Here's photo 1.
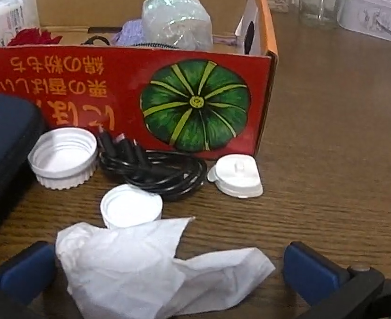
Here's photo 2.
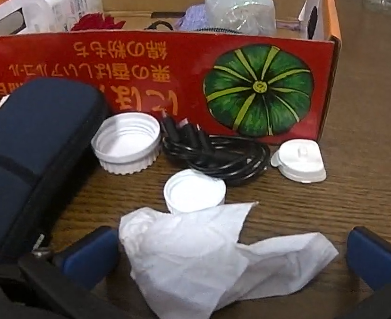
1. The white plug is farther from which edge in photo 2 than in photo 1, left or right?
Left
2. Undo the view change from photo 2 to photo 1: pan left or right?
Left
